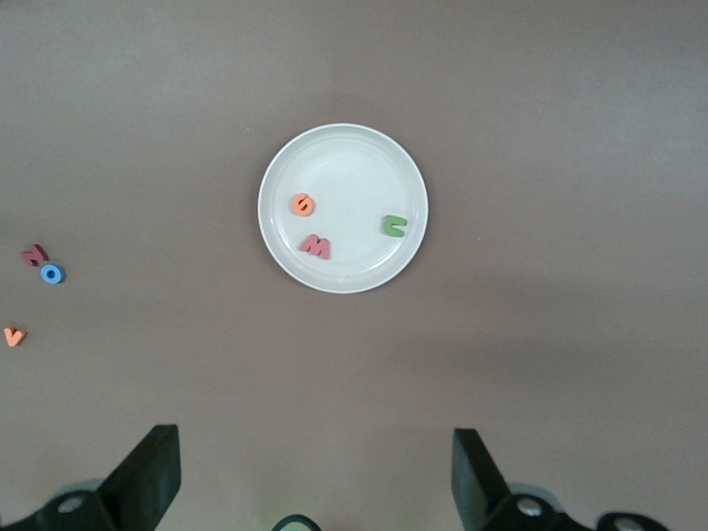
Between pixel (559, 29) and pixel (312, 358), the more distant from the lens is pixel (312, 358).
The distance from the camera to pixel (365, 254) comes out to 0.579m.
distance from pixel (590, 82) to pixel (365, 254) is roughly 0.328m
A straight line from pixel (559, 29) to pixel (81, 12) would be 0.537m long.
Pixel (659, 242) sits 0.580m from the camera.
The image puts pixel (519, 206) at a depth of 0.570m.
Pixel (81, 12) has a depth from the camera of 0.518m.
